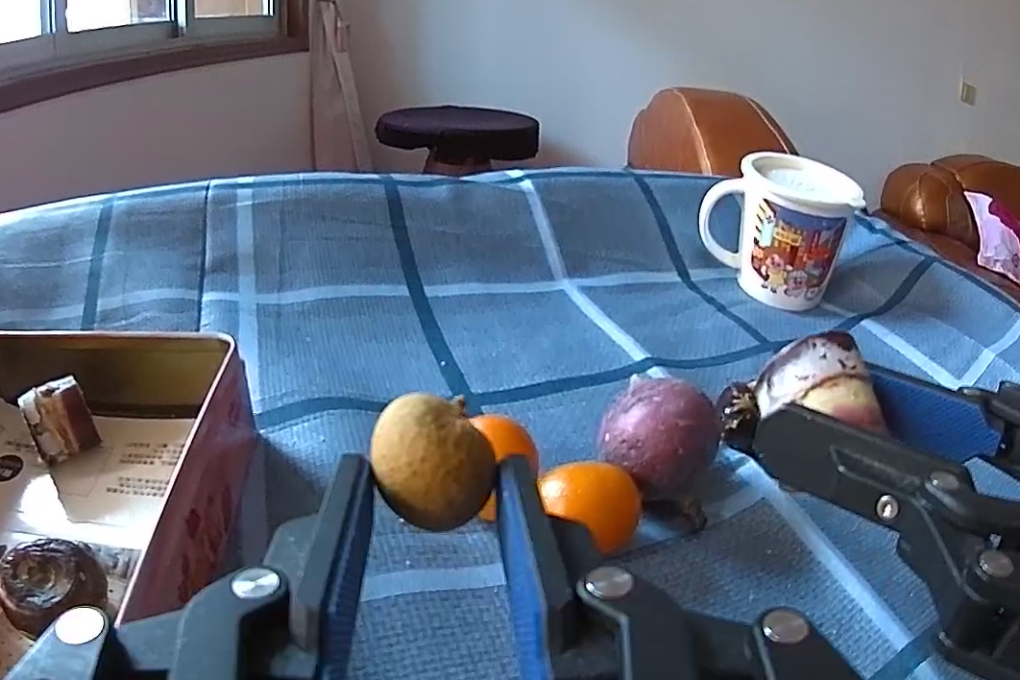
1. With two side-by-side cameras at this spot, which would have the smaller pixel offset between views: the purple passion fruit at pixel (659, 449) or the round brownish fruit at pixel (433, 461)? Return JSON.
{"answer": "the purple passion fruit"}
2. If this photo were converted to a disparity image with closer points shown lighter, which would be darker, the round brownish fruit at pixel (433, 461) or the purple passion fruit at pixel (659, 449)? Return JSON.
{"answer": "the purple passion fruit"}
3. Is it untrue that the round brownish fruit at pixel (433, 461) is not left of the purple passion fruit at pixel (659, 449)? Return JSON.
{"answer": "yes"}
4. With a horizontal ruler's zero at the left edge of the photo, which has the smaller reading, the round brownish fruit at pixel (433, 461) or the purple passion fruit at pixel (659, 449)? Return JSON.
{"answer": "the round brownish fruit"}
